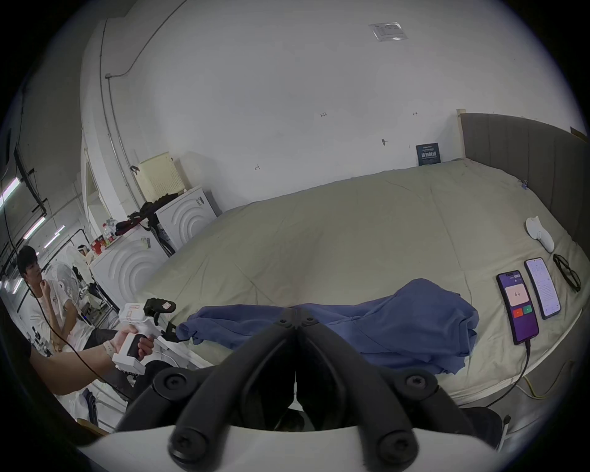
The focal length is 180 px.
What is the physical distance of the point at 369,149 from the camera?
1.024m

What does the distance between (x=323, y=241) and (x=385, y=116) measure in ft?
3.213

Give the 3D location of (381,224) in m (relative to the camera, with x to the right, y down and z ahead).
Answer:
(0.278, -0.037, 0.520)

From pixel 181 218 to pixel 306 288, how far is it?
4.358ft

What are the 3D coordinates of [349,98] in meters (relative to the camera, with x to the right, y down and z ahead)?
(0.353, -0.886, 0.877)

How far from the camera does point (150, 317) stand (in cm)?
30.9

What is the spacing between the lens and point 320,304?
363 millimetres

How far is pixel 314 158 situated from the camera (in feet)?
3.886

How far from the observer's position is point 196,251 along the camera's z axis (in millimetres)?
926

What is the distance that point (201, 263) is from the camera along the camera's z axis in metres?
0.764

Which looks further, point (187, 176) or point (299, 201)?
point (187, 176)

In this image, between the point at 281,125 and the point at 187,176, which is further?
the point at 187,176

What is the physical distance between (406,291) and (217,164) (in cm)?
168.8

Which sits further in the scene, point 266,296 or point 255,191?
point 255,191

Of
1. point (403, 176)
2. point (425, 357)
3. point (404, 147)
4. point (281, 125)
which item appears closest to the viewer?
point (425, 357)

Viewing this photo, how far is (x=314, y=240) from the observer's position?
1.921ft

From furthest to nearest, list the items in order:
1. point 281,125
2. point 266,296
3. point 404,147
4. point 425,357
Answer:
point 281,125
point 404,147
point 266,296
point 425,357

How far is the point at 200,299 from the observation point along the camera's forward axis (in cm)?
51.9

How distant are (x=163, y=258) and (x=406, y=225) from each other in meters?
1.486

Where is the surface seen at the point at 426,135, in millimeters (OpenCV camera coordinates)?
(872, -664, 827)

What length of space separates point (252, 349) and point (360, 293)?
0.332 metres

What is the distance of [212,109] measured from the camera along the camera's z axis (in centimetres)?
115.8

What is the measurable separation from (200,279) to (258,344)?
2.273 ft
